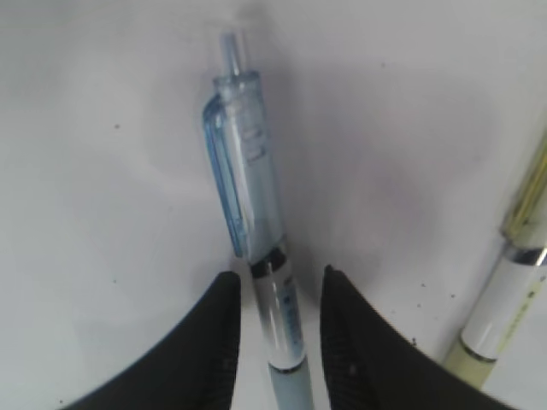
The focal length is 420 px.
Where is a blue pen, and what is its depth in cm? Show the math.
Pixel: (257, 257)
Edge pixels: (228, 228), (281, 219)
Size in the image = √((281 − 228)² + (228 − 219)²) = 54 px
Physical size ≈ 1.4 cm
Depth = focal length × physical size ÷ size in the image = 420 × 1.4 ÷ 54 = 10.9 cm
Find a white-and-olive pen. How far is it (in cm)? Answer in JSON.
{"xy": [513, 283], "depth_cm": 11.6}
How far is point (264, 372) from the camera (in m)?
0.135
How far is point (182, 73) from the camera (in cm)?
10.0
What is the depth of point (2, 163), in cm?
10.7
